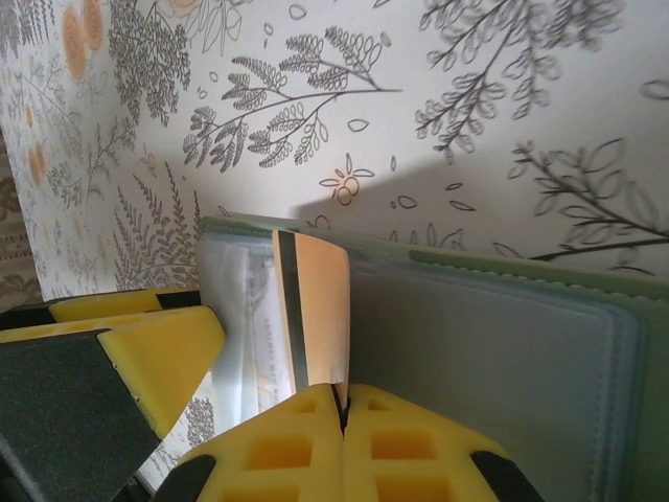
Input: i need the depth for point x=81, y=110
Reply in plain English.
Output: From the lens, point x=81, y=110 is about 258 mm away.
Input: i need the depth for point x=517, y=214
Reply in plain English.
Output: From the lens, point x=517, y=214 is about 79 mm away.
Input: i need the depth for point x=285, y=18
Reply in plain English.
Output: From the lens, point x=285, y=18 is about 113 mm away.
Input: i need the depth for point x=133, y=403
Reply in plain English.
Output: From the lens, point x=133, y=403 is about 114 mm away.
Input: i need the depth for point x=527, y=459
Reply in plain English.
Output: From the lens, point x=527, y=459 is about 72 mm away.
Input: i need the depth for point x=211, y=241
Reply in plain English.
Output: From the lens, point x=211, y=241 is about 149 mm away.
